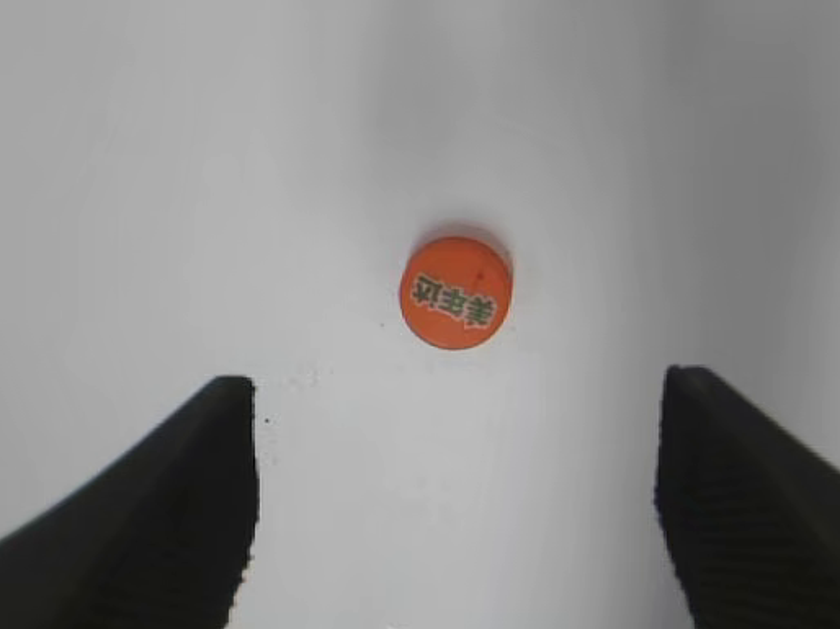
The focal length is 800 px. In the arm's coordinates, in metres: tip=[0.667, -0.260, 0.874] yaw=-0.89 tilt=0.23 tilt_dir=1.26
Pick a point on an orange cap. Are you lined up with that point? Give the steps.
Orange cap: pixel (455, 291)
Going straight down, the gripper lands at: (495, 291)
Error right in the picture ≈ -0.010 m
Error up in the picture ≈ 0.000 m
Picture right, in the arm's axes = (cos(yaw), sin(yaw)) = (cos(-0.89), sin(-0.89)) = (0.629, -0.777)
Picture up, in the arm's axes = (-sin(yaw), cos(yaw)) = (0.777, 0.629)
Move = error right · picture right + error up · picture up = -0.010 · (0.629, -0.777) + 0.000 · (0.777, 0.629) = (-0.006, 0.008) m
New position = tip + move = (0.667, -0.260) + (-0.006, 0.008) = (0.661, -0.252) m
Distance to move = √((-0.006)² + 0.008²) = 0.010 m
Lined up (within 0.02 m)? 0.010 < 0.02, so yes
